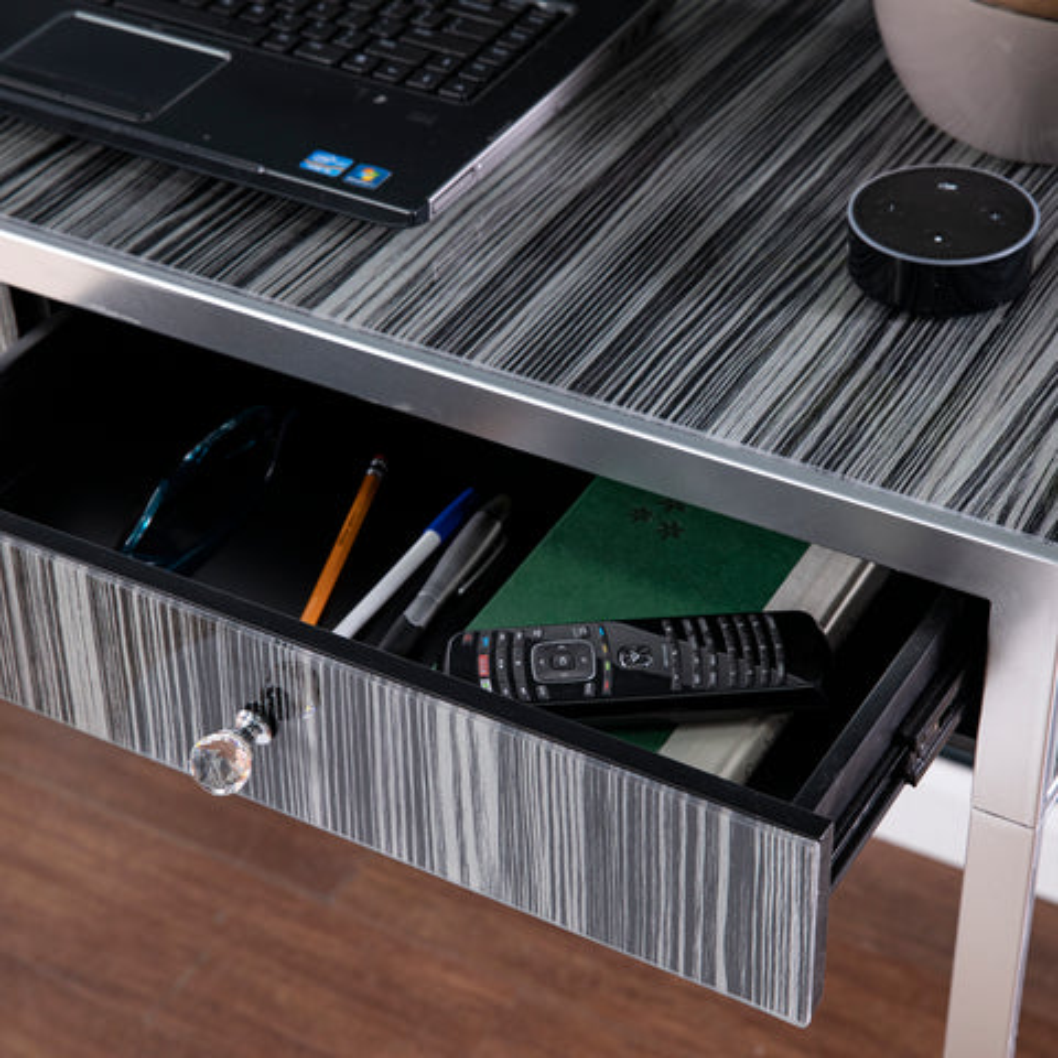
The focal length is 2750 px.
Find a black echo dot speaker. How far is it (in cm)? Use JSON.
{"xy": [942, 239], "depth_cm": 118.6}
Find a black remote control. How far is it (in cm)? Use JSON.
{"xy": [653, 668], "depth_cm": 119.3}
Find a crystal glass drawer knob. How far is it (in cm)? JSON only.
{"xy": [230, 754], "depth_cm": 119.6}
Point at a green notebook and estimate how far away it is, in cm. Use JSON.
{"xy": [642, 567], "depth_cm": 129.6}
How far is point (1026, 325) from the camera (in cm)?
119.3
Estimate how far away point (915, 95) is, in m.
1.306
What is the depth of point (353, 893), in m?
1.750
